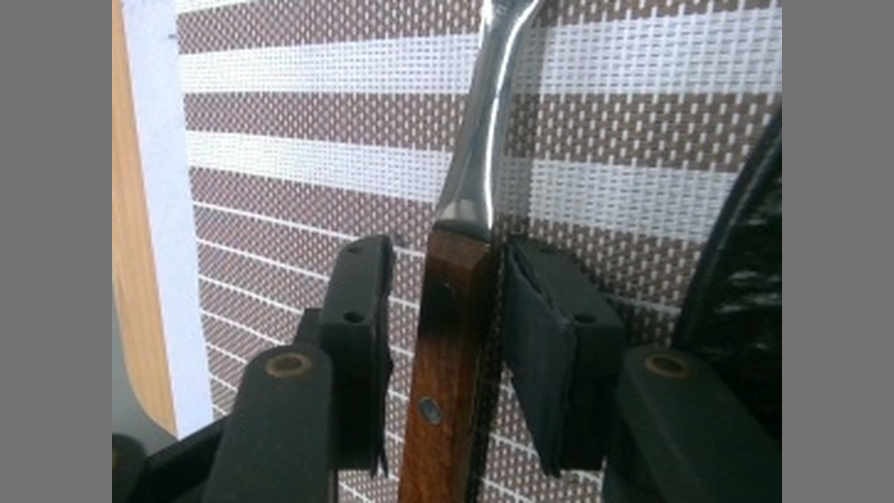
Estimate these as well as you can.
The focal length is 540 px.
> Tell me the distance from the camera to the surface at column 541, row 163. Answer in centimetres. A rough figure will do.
10 centimeters.
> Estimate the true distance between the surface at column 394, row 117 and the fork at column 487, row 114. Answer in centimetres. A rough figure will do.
3 centimeters.
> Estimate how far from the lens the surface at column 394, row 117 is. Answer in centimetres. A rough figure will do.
12 centimeters.
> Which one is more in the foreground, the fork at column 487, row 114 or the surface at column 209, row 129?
The fork at column 487, row 114.
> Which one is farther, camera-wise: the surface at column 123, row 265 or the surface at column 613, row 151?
The surface at column 123, row 265.
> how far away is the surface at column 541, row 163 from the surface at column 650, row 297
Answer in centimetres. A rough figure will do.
3 centimeters.
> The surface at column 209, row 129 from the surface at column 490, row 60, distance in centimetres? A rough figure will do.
10 centimeters.
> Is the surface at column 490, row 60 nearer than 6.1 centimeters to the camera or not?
No.
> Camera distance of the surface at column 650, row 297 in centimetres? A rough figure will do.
9 centimeters.
